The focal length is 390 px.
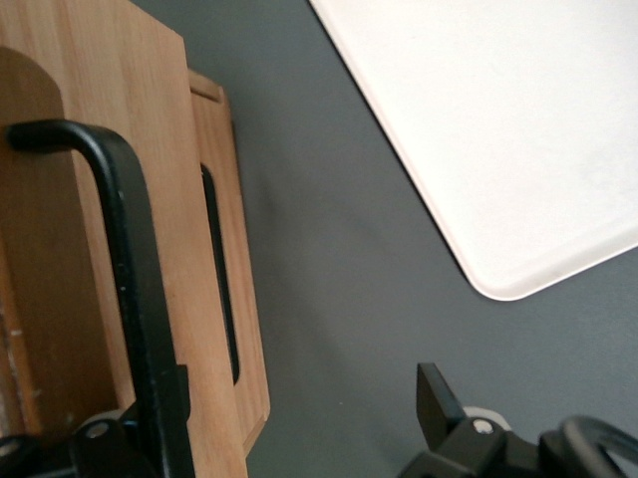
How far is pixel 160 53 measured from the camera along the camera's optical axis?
0.20 meters

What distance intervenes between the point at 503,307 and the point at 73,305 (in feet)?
1.12

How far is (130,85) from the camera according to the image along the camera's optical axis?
0.17 metres

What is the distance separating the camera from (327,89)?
1.163ft

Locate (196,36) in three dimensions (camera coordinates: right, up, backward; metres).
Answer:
(-0.123, 0.197, -0.369)

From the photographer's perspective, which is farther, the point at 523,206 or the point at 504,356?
the point at 504,356

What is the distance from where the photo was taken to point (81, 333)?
5.13 inches

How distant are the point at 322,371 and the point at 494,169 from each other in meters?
0.26

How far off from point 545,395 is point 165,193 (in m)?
0.38

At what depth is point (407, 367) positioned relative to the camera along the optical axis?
384 mm

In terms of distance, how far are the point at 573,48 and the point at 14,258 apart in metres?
0.39

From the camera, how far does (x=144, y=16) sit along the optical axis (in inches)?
7.48

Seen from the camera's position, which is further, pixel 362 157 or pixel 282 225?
pixel 282 225

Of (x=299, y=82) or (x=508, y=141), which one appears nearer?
(x=508, y=141)

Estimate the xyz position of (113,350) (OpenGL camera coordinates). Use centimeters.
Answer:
(-7.8, -4.1, -14.1)

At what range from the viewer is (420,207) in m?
0.36

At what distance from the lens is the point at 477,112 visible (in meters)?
0.33

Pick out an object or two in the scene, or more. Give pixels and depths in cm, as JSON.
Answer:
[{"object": "handle", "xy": [135, 289], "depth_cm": 10.7}]
